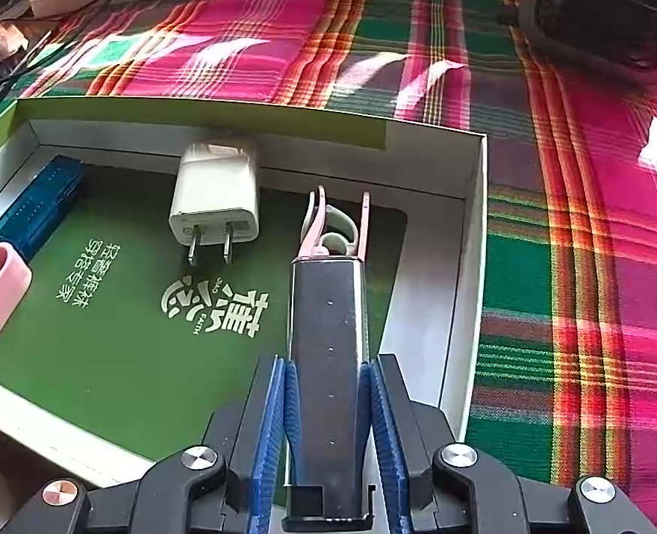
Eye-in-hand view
Q1. Where along the depth axis is the surface at (51, 8), counting from the camera?
A1. Roughly 366 mm.

Q2. Depth check: is the surface at (498, 269) in front of the surface at (54, 416) from the camera's point of view? True or false?
A2. False.

Q3. Find the distance between the surface at (497, 472) and the camera.
A3. Roughly 72 mm.

Q4. Can you tell how far the surface at (324, 392) is from the camera?
A4. Roughly 115 mm.

Q5. Checking: how far is the surface at (138, 421) from my camera right now?
A5. Roughly 136 mm.

Q6. Is the surface at (562, 318) less than 200 mm from the camera? True or false?
A6. True.

Q7. How far from the surface at (324, 392) is the surface at (562, 318)?
A7. Roughly 98 mm.

